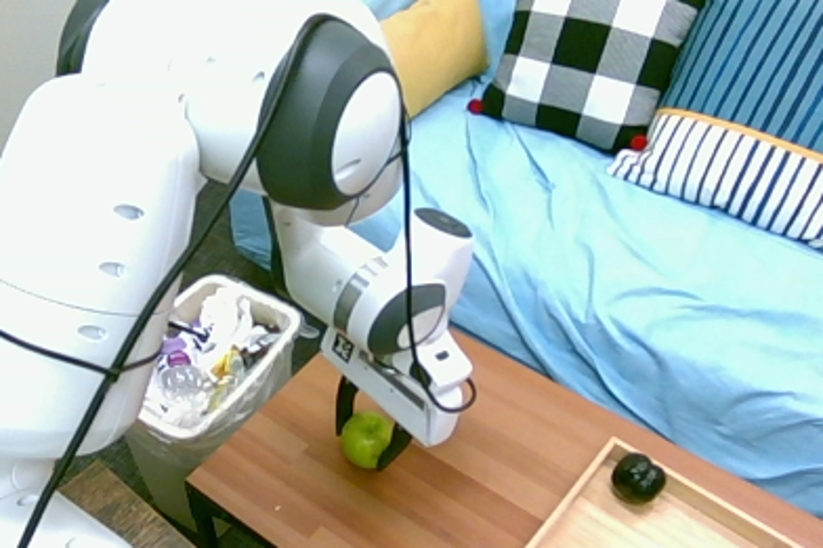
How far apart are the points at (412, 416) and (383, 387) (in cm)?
5.2
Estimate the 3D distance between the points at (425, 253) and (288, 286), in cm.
14.6
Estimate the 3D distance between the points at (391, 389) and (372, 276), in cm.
20.9
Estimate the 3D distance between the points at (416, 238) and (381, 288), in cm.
7.4
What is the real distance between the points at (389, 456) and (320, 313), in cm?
27.2
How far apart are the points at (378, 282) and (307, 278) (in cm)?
7.6
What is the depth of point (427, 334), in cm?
86.5
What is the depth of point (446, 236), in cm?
85.7
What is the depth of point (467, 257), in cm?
88.1
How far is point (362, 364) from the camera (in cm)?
102.5
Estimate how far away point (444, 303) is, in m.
0.857
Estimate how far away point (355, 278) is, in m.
0.837
